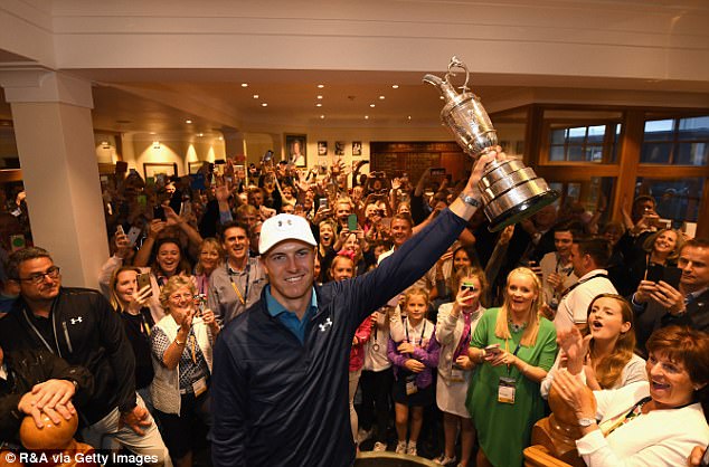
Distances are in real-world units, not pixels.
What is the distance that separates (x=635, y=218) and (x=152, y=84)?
6.24m

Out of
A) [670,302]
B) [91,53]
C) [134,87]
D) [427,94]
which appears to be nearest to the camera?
[670,302]

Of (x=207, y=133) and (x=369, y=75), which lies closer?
(x=369, y=75)

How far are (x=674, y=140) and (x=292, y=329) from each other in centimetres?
703

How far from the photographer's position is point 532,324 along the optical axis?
7.55 feet

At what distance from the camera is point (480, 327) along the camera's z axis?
2.42 meters

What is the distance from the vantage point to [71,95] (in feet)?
10.4

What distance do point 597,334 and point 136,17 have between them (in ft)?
12.4

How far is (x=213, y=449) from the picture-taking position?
132 cm

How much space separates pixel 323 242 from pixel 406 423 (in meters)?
1.84

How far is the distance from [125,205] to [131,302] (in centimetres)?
353

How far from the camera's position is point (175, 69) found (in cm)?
314

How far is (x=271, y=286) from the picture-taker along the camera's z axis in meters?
1.41

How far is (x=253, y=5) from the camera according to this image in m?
3.04

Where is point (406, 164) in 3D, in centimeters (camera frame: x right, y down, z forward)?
(184, -243, 1374)

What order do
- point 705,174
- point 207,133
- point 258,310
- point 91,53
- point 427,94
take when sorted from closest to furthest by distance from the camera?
point 258,310, point 91,53, point 705,174, point 427,94, point 207,133

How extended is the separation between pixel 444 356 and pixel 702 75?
3602 mm

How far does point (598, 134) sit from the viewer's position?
588 cm

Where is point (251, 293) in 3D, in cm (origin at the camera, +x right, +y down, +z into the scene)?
(-77, 45, 291)

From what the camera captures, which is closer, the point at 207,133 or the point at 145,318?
the point at 145,318

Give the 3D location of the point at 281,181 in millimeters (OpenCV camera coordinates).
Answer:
(-1673, -1188, 8891)

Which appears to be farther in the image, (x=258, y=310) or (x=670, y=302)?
(x=670, y=302)

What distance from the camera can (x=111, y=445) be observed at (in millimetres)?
2211
